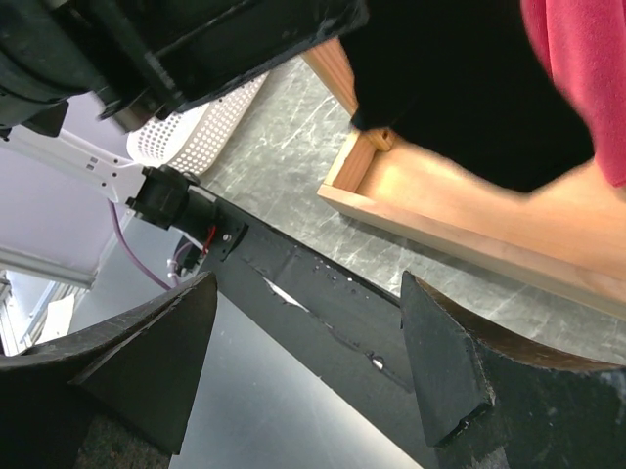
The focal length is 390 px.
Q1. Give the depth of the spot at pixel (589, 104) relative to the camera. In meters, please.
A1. It's roughly 0.282 meters from the lens.

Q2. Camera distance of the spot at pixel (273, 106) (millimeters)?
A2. 689 millimeters from the camera.

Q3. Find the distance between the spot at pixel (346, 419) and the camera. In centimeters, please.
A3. Depth: 39.9 centimeters.

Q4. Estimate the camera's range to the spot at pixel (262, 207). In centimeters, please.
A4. Roughly 60.3 centimeters from the viewpoint.

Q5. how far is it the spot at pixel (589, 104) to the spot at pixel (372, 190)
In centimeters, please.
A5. That's roughly 25.0 centimeters.

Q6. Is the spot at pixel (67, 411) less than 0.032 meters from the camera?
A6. no

